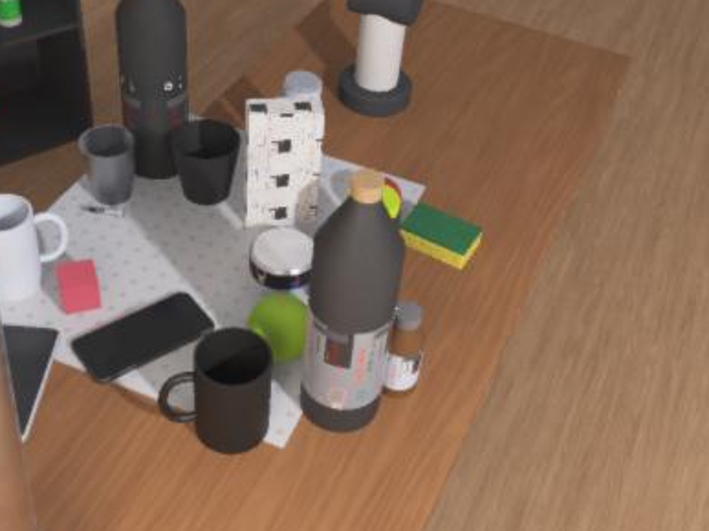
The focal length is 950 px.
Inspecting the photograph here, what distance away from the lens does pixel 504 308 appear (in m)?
1.186

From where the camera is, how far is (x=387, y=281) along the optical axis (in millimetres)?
880

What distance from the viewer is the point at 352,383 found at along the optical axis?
38.09 inches

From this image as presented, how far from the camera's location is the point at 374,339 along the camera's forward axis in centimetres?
93.1

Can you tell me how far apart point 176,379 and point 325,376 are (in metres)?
0.148

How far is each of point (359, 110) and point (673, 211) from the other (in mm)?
1207

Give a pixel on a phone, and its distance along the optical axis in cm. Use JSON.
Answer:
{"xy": [141, 337], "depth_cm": 108.2}

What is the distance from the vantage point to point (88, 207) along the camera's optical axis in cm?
123.0

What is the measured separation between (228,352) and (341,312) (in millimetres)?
160

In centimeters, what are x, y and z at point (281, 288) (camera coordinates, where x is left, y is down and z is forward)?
(8.9, 2.8, 115.9)

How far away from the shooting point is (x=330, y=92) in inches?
59.20

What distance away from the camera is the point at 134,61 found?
1174mm

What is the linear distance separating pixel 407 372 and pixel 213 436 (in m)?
0.219

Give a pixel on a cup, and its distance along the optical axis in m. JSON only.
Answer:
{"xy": [206, 174], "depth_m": 1.223}

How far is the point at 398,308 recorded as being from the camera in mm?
1007

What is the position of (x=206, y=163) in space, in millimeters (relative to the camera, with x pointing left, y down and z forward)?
(190, -130, 1207)

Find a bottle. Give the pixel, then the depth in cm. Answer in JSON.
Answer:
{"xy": [350, 308], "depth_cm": 89.2}
